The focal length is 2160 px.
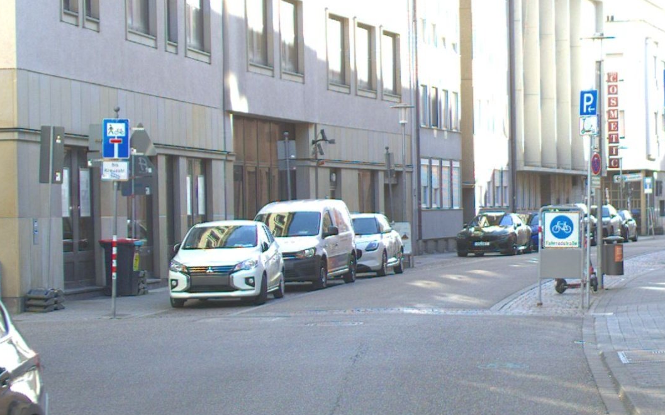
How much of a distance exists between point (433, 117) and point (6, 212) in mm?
35191

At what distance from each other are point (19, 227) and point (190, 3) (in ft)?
38.3

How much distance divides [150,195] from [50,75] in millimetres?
5375

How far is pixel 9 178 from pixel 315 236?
9.31 meters

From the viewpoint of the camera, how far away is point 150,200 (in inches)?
1609

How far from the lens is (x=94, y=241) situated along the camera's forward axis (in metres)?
39.1

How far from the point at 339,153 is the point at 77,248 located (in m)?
21.7

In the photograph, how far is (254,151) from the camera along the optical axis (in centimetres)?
5132

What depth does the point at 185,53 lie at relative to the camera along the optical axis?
4515 centimetres

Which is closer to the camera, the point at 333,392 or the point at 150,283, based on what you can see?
the point at 333,392

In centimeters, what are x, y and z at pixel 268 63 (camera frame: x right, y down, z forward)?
(-155, -347, 5228)

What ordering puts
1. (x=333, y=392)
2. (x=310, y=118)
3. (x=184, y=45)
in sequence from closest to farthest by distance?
(x=333, y=392) < (x=184, y=45) < (x=310, y=118)

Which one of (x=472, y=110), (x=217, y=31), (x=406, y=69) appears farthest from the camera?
(x=472, y=110)

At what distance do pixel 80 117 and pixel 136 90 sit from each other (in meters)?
3.68

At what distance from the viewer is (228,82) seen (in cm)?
4905

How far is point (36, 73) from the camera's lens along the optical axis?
117 ft

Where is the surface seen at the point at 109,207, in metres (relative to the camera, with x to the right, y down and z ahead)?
(-4.13, 0.00, 40.13)

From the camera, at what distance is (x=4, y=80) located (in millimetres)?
35630

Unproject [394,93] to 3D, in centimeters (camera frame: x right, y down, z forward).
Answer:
(190, -344, 6545)

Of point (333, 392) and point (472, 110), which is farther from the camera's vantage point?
point (472, 110)

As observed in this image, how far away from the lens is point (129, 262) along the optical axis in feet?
112

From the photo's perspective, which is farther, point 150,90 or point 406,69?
point 406,69

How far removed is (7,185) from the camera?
35611 millimetres
